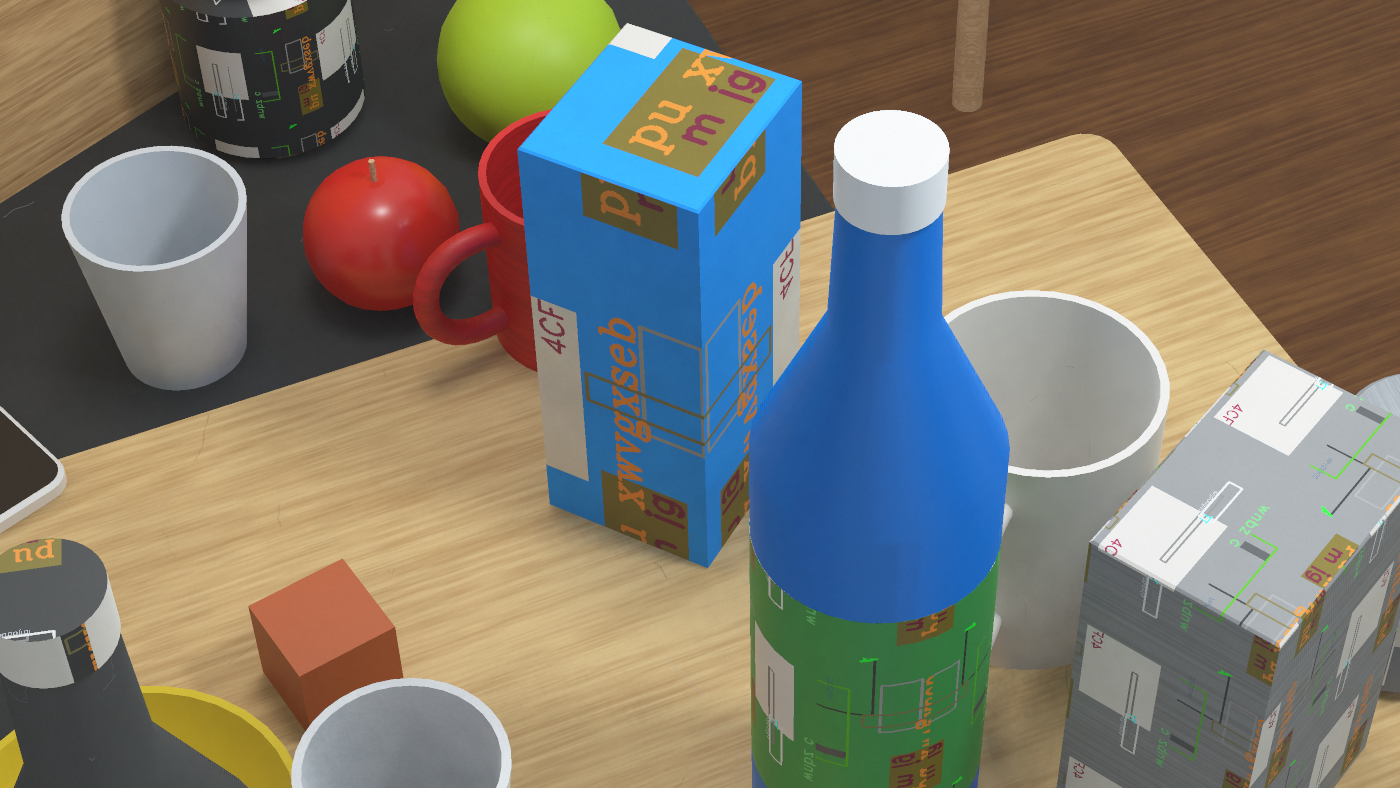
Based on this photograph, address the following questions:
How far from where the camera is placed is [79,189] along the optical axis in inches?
40.82

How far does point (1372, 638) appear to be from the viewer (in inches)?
34.07

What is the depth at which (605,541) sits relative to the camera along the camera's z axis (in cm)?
100.9

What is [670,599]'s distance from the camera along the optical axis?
0.989 metres

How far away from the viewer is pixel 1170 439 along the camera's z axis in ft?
3.406

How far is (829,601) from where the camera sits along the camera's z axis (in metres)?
0.787

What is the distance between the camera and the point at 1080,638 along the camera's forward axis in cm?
83.1

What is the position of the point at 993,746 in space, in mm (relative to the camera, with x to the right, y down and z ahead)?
(102, 123, 942)

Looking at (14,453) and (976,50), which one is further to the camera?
(976,50)

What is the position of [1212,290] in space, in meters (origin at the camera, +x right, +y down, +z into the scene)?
(0.207, -0.042, 1.093)

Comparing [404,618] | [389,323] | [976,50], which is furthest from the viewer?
[976,50]

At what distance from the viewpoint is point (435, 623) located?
984 millimetres

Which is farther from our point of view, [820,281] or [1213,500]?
[820,281]

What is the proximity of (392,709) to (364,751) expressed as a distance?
0.018 metres

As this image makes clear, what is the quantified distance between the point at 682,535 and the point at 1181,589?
0.831ft

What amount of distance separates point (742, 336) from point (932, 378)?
0.204 meters

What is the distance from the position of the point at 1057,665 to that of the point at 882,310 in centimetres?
27.6
